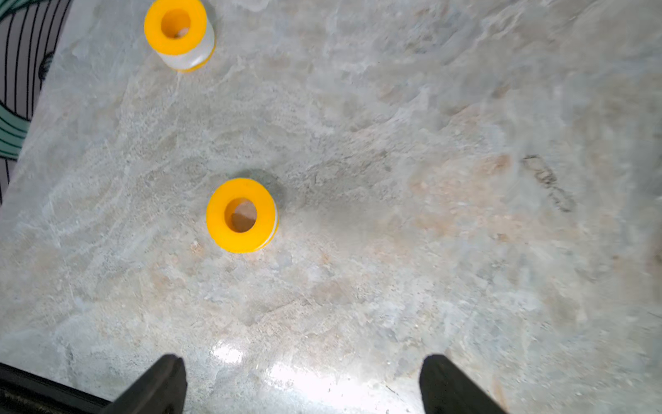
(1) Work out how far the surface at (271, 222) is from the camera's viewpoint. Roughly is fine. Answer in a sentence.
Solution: Measured from the camera, the surface at (271, 222) is 241 millimeters away.
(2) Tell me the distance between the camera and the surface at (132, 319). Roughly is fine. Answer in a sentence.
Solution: The distance between the lens and the surface at (132, 319) is 245 millimeters.
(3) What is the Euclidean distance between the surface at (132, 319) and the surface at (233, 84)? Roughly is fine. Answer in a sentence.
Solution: The surface at (132, 319) and the surface at (233, 84) are 237 millimeters apart.
